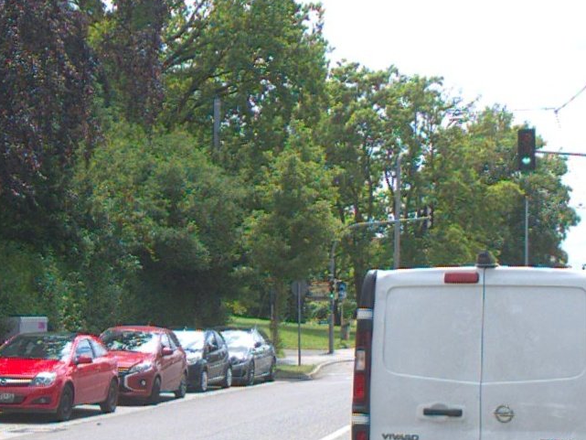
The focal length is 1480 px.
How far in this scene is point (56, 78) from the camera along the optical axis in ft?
108

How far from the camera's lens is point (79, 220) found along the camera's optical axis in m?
39.0

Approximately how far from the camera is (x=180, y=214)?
43910mm

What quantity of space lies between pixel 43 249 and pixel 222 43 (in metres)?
18.6

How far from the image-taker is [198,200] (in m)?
45.3

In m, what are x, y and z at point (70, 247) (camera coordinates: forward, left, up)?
(38.66, 5.86, -0.66)

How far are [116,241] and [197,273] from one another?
27.4 feet

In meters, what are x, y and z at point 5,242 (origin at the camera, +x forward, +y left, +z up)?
(35.26, 6.95, -0.50)

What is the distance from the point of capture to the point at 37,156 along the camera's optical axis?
33921 millimetres

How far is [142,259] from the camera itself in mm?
45776

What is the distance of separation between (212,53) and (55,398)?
1247 inches

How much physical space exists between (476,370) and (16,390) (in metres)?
15.0

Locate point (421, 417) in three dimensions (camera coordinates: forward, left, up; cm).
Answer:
(1005, -87, -127)

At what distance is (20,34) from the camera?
2747cm

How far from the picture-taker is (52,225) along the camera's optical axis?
37.8m

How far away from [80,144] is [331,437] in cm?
1998

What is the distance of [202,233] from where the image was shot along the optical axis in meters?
44.9
